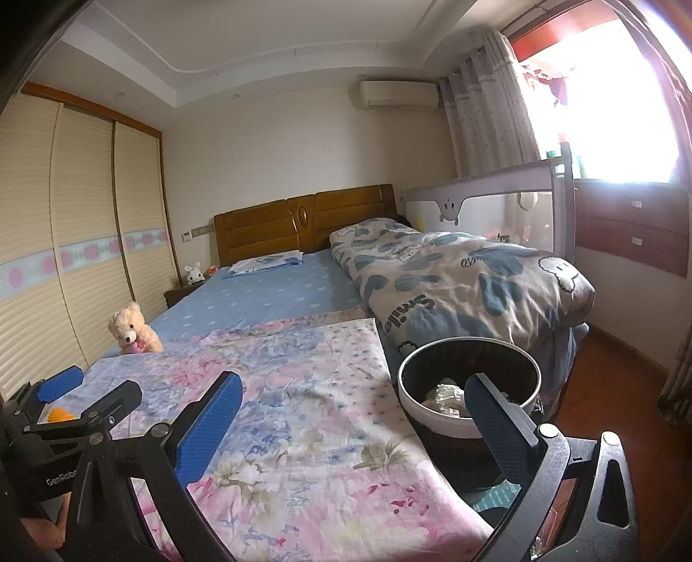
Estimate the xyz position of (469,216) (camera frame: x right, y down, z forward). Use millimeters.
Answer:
(631, -430, 1289)

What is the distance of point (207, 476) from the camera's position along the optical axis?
0.723 ft

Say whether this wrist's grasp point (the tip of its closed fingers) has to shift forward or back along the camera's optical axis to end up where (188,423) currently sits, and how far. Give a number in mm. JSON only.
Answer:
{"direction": "back", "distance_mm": 57}

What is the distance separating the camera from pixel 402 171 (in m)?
2.440

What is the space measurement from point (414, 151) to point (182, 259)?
268.7 cm

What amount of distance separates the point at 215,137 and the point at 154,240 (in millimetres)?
1216

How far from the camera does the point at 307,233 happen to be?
2.451 m

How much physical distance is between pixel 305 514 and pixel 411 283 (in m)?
0.634

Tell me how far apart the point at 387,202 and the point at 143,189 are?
8.002 ft

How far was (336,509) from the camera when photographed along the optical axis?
0.603 feet

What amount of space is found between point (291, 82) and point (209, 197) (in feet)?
4.661

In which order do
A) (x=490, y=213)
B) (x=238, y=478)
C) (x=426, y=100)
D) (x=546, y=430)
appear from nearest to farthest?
1. (x=546, y=430)
2. (x=238, y=478)
3. (x=490, y=213)
4. (x=426, y=100)

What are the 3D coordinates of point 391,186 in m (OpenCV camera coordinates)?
(0.392, -1.089, 2.458)

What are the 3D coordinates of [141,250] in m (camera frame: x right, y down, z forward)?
(-1.907, -0.419, 1.829)

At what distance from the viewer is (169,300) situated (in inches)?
84.43

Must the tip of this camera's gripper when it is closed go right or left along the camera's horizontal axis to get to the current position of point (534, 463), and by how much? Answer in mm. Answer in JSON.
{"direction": "right", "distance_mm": 54}

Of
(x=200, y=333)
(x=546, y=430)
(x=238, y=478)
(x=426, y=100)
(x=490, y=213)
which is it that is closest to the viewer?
(x=546, y=430)

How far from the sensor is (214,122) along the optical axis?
6.830ft

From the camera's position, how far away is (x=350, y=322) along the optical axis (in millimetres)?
614

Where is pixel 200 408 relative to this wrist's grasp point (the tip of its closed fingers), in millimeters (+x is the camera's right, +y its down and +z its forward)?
(-58, 5, -48)

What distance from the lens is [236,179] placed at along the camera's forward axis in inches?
90.28

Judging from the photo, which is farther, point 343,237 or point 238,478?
point 343,237

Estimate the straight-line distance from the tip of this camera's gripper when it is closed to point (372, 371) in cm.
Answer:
28.9

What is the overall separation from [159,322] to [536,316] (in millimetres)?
1502

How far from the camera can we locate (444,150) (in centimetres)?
240.5

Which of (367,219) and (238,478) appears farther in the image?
(367,219)
